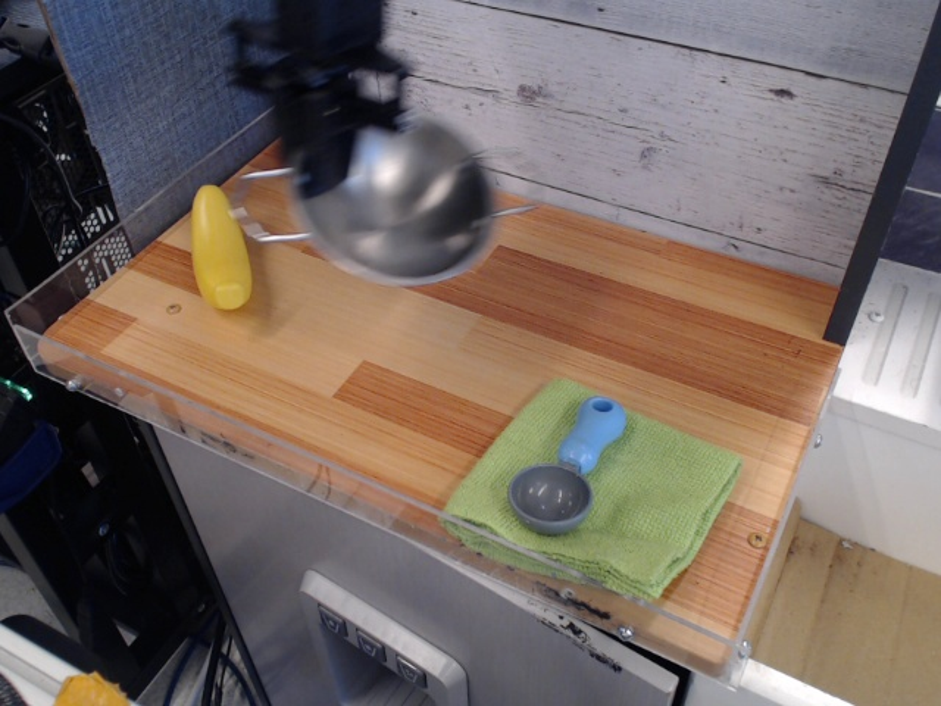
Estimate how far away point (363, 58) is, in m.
0.38
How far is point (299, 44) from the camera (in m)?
0.38
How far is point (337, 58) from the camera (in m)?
0.38
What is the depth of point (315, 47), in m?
0.38
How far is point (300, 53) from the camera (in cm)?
37.9
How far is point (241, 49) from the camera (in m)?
0.41
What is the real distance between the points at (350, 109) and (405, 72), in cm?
3.5
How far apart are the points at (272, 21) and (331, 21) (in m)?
0.03
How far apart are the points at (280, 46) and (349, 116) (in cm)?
4.1
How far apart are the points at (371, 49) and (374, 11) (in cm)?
2.2
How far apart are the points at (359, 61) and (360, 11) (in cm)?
3.1
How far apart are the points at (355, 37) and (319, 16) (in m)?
0.03
